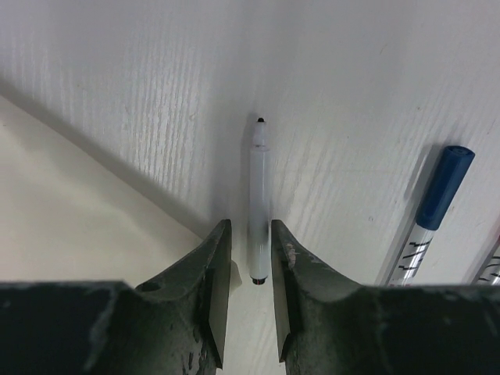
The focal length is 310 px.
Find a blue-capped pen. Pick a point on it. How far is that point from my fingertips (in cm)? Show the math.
Where the fingertips would meet: at (249, 226), depth ≈ 14.9 cm
Blue-capped pen: at (455, 160), depth ≈ 13.7 cm
Forward = object depth - fingertip depth = 13.7 - 14.9 = -1.2 cm
Right of the fingertips ≈ 9.4 cm
Down from the fingertips ≈ -3.1 cm
Straight-line distance = √(forward² + right² + down²) = √((-1.2)² + 9.4² + (-3.1)²) = 10.0 cm
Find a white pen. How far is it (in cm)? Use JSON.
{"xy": [259, 242], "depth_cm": 15.3}
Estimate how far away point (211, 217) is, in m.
0.15
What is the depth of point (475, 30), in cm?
12.7
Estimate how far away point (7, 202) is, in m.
0.13
